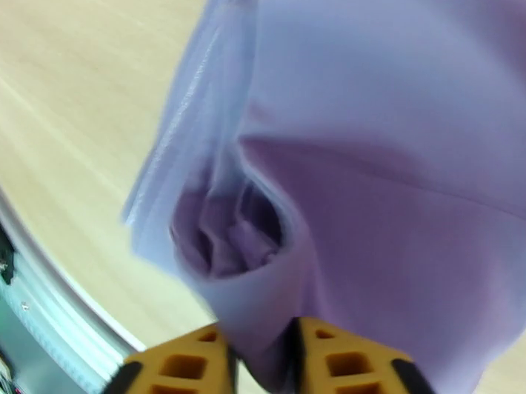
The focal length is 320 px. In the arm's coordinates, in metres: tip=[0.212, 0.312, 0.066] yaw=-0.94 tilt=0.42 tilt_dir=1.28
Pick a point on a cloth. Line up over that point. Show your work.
Cloth: at (343, 171)
Where the gripper would land: (268, 331)
Error right in the image ≈ 0.019 m
Error up in the image ≈ 0.045 m
Image right, in the arm's axes = (cos(yaw), sin(yaw)) = (cos(-0.94), sin(-0.94)) = (0.590, -0.808)
Image up, in the arm's axes = (-sin(yaw), cos(yaw)) = (0.808, 0.590)
Move = error right × image right + error up × image up = 0.019 × (0.590, -0.808) + 0.045 × (0.808, 0.590) = (0.048, 0.011) m
Target = tip + move = (0.212, 0.312) + (0.048, 0.011) = (0.260, 0.323) m
Length of the move = √(0.048² + 0.011²) = 0.049 m
Lined up before the move (within 0.02 m)? 0.049 ≥ 0.02, so no
